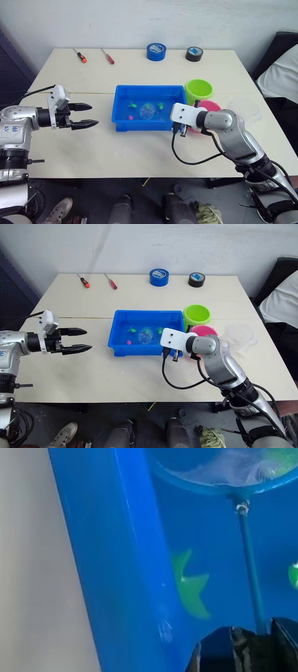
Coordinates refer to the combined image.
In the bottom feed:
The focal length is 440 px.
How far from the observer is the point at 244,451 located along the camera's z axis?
189 mm

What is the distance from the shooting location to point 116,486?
0.121 m

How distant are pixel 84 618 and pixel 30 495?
52mm

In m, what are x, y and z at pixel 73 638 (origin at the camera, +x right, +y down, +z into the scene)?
(-0.029, 0.031, 0.175)

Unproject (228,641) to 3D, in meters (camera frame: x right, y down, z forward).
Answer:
(0.014, 0.014, 0.075)

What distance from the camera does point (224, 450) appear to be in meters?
0.190

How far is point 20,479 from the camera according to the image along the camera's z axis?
0.184 m

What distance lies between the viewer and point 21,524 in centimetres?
17.9

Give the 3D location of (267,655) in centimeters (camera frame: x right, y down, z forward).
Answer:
(2.1, 1.7, 7.6)

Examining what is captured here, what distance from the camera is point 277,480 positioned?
17.7 centimetres

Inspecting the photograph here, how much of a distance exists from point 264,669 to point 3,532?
0.130m

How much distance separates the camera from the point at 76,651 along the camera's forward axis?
174 mm

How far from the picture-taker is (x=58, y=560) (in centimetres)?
18.1

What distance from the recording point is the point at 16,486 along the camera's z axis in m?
0.182
